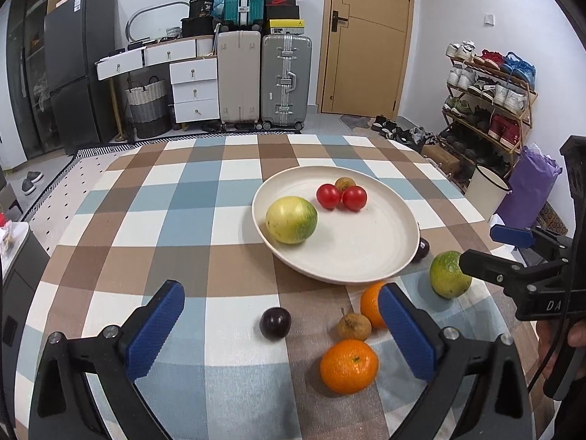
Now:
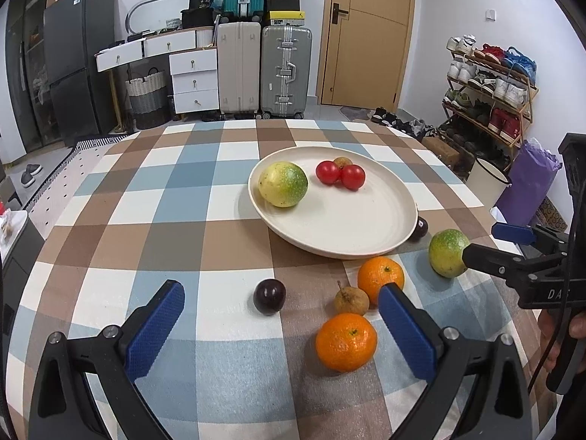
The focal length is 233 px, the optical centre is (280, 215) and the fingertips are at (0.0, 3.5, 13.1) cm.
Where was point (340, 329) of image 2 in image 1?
[344, 356]
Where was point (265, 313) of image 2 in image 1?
[271, 339]
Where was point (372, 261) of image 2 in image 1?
[375, 285]
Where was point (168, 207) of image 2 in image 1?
[172, 230]
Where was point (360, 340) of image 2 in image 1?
[362, 366]
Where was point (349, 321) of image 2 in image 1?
[352, 348]
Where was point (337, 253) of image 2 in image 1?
[340, 280]
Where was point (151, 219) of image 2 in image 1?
[155, 242]
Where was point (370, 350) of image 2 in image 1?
[371, 375]
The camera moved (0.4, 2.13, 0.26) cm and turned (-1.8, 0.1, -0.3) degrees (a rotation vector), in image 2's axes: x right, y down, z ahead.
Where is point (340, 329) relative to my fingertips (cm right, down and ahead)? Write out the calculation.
In image 1: (344, 356)
Lens distortion: too large to triangulate
Depth: about 15.3 cm
Right of the camera: about 4.5 cm
Down from the camera: about 8.5 cm
Offset = (right, down, depth) - fingertips = (4.5, 8.5, 15.3) - (0.0, 3.5, 13.1) = (4.5, 5.0, 2.2) cm
Between the fingers? no
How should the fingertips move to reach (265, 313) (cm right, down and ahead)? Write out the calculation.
In image 1: (271, 339)
Lens distortion: too large to triangulate
Depth: about 19.2 cm
Right of the camera: about -1.3 cm
Down from the camera: about 8.7 cm
Offset = (right, down, depth) - fingertips = (-1.3, 8.7, 19.2) - (0.0, 3.5, 13.1) = (-1.3, 5.2, 6.1) cm
Between the fingers? no
